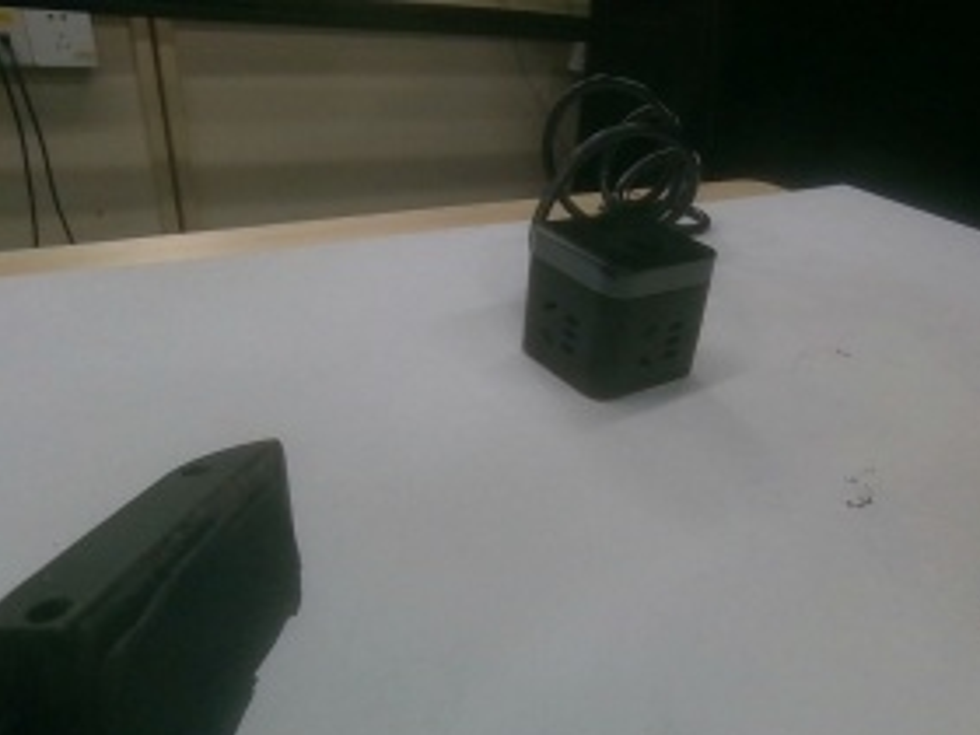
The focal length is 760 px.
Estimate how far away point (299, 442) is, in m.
0.26
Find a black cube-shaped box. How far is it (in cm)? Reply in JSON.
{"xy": [617, 271], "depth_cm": 28.3}
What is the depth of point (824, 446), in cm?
30.3
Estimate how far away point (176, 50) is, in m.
1.27
